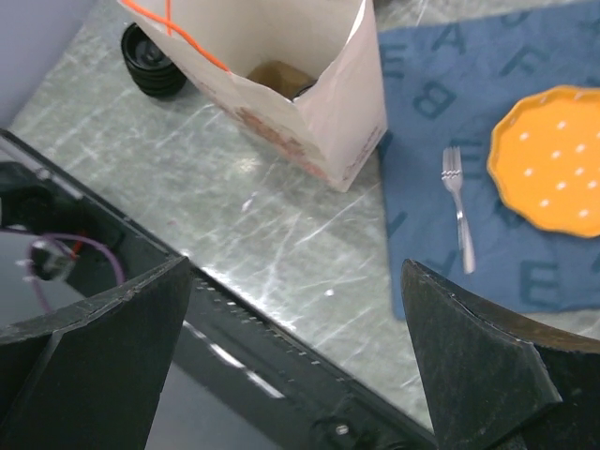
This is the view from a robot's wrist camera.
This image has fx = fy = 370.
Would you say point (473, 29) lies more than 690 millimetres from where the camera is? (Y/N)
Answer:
N.
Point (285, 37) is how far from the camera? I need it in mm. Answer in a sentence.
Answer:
Relative to the camera, point (285, 37) sits at a depth of 465 millimetres.
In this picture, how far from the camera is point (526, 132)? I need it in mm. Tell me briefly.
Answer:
By my estimate, point (526, 132) is 482 millimetres from the camera.
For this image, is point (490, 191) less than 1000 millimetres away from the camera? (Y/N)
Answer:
Y.
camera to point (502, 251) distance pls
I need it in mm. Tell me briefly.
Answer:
The camera sees point (502, 251) at a depth of 462 millimetres.
